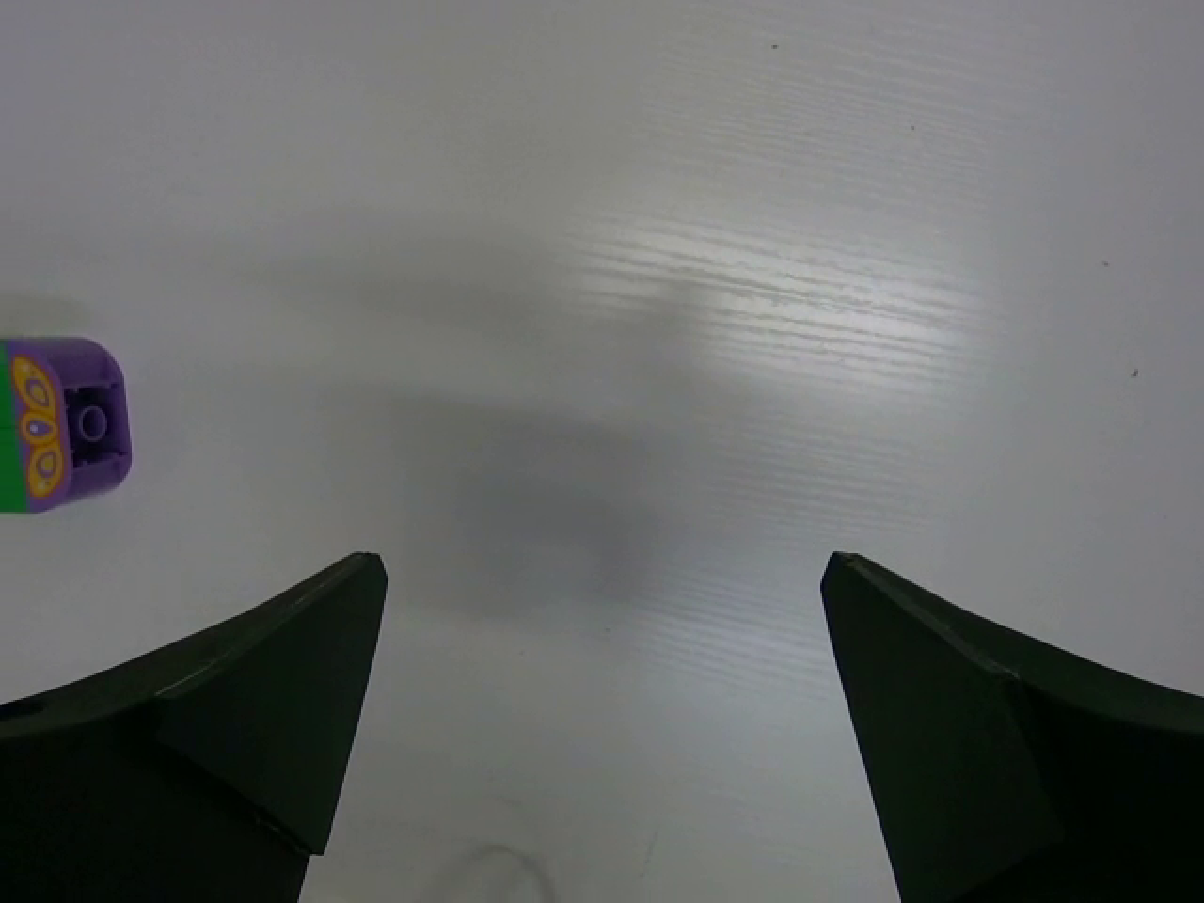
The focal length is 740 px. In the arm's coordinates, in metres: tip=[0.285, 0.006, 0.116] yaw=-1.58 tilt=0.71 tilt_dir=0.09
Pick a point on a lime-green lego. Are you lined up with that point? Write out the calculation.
Lime-green lego: at (14, 499)
Spot straight below the gripper: (635, 464)
Offset right in the image ≈ -0.225 m
Offset up in the image ≈ -0.010 m
Image right, in the arm's axes = (cos(yaw), sin(yaw)) = (cos(-1.58), sin(-1.58)) = (-0.009, -1.000)
Image up, in the arm's axes = (-sin(yaw), cos(yaw)) = (1.000, -0.009)
Move = offset right · image right + offset up · image up = -0.225 · (-0.009, -1.000) + (-0.010) · (1.000, -0.009) = (-0.008, 0.225) m
Target = tip + move = (0.285, 0.006) + (-0.008, 0.225) = (0.277, 0.231) m
Length of the move = √((-0.008)² + 0.225²) = 0.225 m
Lined up (within 0.02 m)? 0.225 ≥ 0.02, so no
